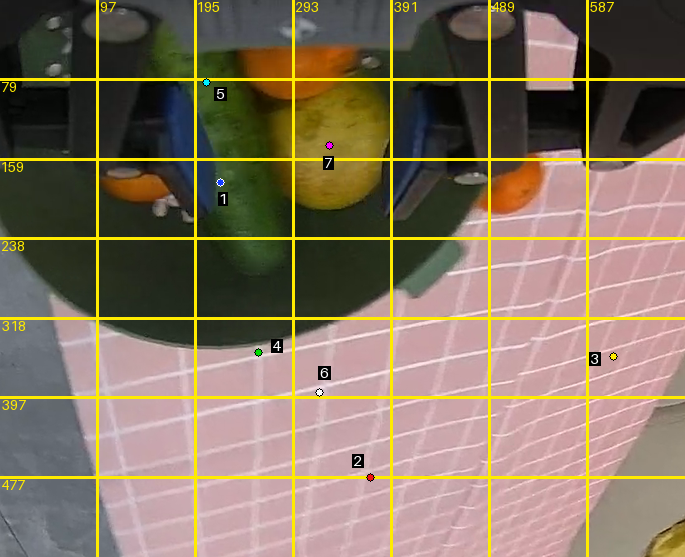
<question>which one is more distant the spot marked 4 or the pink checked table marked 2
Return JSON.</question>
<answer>{"value": "pink checked table marked 2"}</answer>
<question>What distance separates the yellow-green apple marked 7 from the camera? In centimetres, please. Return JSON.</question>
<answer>{"value_cm": 24.1}</answer>
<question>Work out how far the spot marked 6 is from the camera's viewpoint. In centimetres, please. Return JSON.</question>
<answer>{"value_cm": 42.0}</answer>
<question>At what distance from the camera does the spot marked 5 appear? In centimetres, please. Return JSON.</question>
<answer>{"value_cm": 19.9}</answer>
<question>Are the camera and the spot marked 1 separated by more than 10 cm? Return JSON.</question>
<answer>{"value": true}</answer>
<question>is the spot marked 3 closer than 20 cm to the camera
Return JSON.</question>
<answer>{"value": false}</answer>
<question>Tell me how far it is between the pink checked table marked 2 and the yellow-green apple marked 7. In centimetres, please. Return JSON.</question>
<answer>{"value_cm": 35.1}</answer>
